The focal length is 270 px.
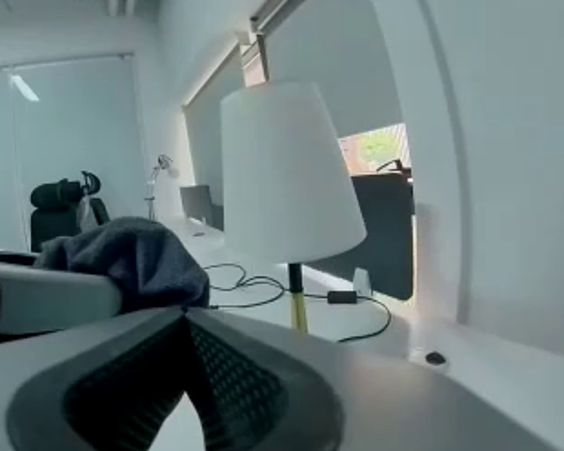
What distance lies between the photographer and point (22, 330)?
0.318ft

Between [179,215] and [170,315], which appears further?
[179,215]

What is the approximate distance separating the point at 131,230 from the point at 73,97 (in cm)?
254.1

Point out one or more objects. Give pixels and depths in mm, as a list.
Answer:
- lamp (290,164): 252 mm
- cloth (122,257): 136 mm

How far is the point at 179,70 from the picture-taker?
172.0 centimetres

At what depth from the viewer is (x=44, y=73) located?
60.78 inches

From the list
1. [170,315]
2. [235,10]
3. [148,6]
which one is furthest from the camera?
[148,6]

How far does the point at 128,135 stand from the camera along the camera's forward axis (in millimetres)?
2025

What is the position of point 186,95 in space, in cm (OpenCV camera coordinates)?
(-72.2, -103.6, 193.0)

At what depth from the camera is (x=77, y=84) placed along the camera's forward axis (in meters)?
1.724

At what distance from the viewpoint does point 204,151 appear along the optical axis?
1995mm

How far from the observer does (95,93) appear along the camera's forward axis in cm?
182.4

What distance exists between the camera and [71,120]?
5.726ft

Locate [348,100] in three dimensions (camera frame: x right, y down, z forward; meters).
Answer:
(0.226, -0.385, 0.845)

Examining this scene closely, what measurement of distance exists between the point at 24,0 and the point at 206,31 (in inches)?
85.96

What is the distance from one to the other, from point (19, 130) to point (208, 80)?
67.17 inches

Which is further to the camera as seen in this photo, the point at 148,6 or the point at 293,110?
the point at 148,6

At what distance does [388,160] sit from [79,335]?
4.120 ft
